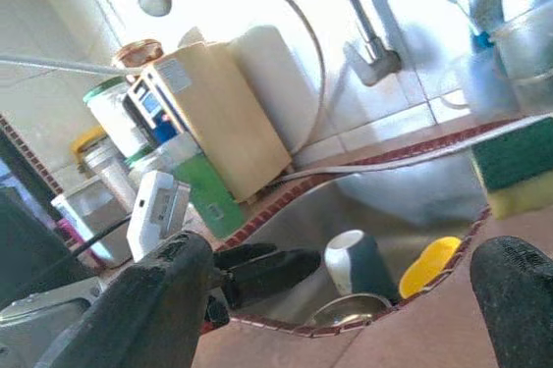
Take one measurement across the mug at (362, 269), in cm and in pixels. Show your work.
Physical size ≈ 7.3 cm
Edges: (334, 282), (383, 260)
Size in pixels = √((383 − 334)² + (282 − 260)²) = 54 px
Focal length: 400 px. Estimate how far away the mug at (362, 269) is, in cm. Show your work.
Distance from the camera = focal length × physical size ÷ size in pixels = 400 × 7.3 ÷ 54 = 54.1 cm
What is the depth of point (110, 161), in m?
1.067
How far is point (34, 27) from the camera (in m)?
1.034
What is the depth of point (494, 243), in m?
0.092
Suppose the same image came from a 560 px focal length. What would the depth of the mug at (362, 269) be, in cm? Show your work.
Distance from the camera = focal length × physical size ÷ size in pixels = 560 × 7.3 ÷ 54 = 75.7 cm
